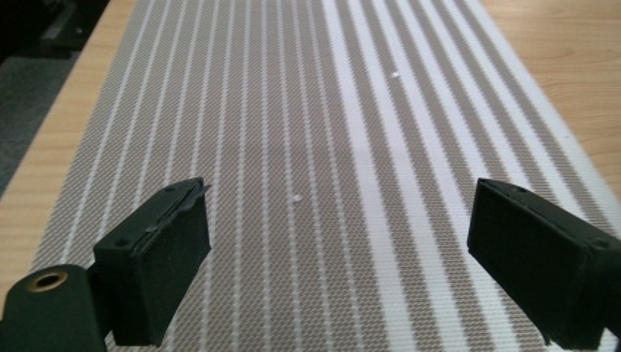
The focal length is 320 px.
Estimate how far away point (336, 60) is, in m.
0.229
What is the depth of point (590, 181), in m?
0.187
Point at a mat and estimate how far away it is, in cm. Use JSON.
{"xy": [308, 110], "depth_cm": 19.9}
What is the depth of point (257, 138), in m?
0.184
